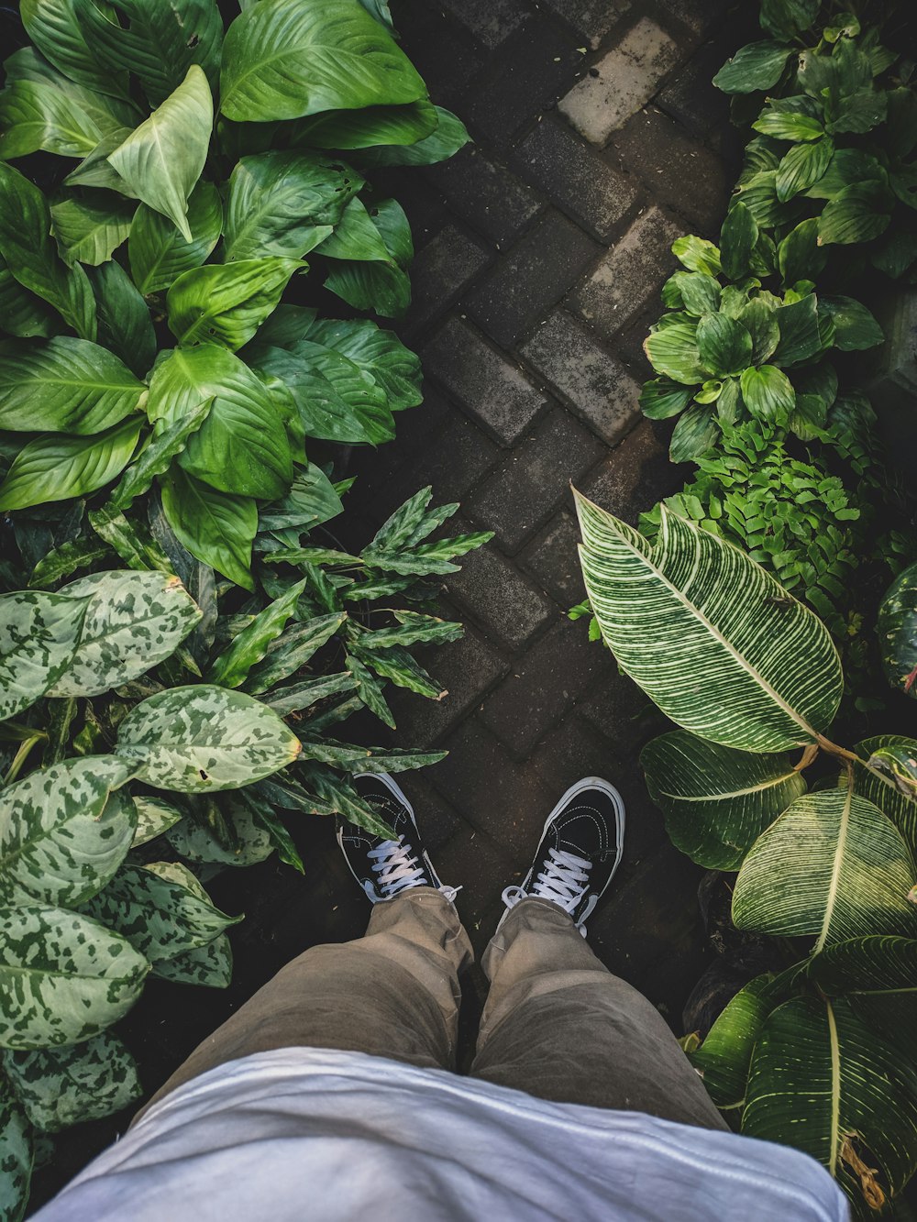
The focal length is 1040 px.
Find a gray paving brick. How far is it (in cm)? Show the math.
Pixel: (534, 479)
Endpoints: (490, 528), (582, 426)
Size in pixels = √((582 − 490)² + (528 − 426)²) = 137 px
True size ≈ 19.1 cm
Distance = focal length × true size ÷ size in pixels = 1040 × 19.1 ÷ 137 = 145.0 cm
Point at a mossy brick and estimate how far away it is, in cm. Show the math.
Pixel: (531, 278)
Endpoints: (482, 329), (579, 227)
Size in pixels = √((579 − 482)² + (329 − 227)²) = 141 px
True size ≈ 19.7 cm
Distance = focal length × true size ÷ size in pixels = 1040 × 19.7 ÷ 141 = 145.3 cm
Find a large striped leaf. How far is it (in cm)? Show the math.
Pixel: (708, 633)
Endpoints: (576, 501), (823, 729)
Size in pixels = √((823 − 576)² + (729 − 501)²) = 336 px
True size ≈ 31.7 cm
Distance = focal length × true size ÷ size in pixels = 1040 × 31.7 ÷ 336 = 98.1 cm
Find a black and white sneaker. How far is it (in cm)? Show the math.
Pixel: (576, 851)
Endpoints: (498, 927), (608, 784)
Size in pixels = √((608 − 498)² + (927 − 784)²) = 180 px
True size ≈ 23.6 cm
Distance = focal length × true size ÷ size in pixels = 1040 × 23.6 ÷ 180 = 136.4 cm
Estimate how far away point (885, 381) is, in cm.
129.9
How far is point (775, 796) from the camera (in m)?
1.11
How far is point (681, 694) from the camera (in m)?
1.00
